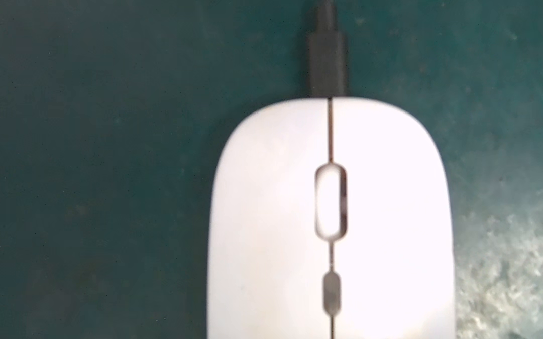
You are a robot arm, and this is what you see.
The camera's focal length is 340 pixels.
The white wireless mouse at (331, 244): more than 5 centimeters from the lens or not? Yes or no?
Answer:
yes
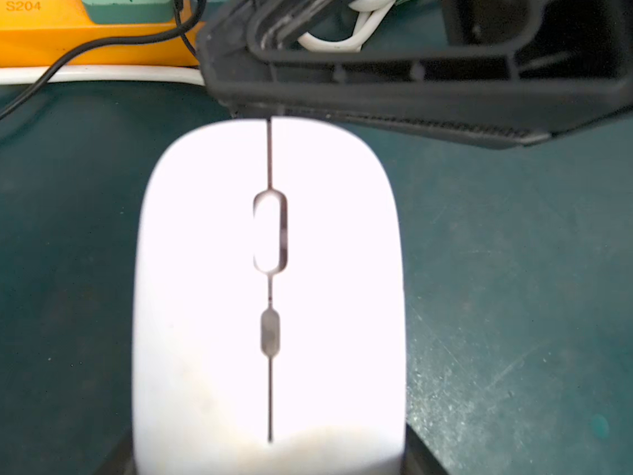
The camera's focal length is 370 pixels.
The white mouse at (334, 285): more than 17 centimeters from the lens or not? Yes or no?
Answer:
no
